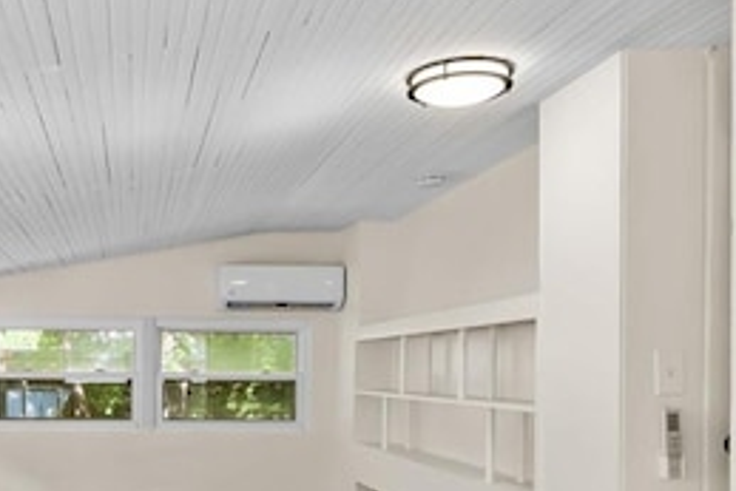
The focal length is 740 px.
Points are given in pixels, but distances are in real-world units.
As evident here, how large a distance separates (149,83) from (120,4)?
0.51m

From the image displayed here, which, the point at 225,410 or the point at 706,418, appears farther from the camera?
the point at 225,410

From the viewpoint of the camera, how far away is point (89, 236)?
14.1 ft

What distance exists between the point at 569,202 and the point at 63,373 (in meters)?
3.83

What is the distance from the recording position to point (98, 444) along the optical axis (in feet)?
16.7

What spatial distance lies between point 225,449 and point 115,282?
1521 mm

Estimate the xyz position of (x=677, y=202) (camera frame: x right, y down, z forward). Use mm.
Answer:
(895, -92, 2720)

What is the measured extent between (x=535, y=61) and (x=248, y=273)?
3082 millimetres

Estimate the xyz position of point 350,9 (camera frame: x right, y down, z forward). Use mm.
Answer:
(-77, -575, 2074)

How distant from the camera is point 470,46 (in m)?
2.52

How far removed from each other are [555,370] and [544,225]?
0.54 m

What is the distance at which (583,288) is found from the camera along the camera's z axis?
2.80 meters

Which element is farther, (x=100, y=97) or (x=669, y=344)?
(x=669, y=344)

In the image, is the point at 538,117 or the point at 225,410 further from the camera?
the point at 225,410

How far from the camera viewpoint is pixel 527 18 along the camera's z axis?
7.79ft

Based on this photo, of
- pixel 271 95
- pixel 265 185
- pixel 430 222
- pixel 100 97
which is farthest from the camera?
pixel 430 222

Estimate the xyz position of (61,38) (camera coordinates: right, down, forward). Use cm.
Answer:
(-73, -49, 174)

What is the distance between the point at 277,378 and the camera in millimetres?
5656

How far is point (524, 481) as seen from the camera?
3.59m

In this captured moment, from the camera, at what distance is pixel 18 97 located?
6.57ft

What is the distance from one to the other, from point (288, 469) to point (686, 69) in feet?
12.3

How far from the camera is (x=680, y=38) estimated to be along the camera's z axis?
2.70 metres

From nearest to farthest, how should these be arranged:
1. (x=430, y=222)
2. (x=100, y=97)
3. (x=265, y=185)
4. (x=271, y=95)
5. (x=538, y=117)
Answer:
(x=100, y=97) < (x=271, y=95) < (x=538, y=117) < (x=265, y=185) < (x=430, y=222)
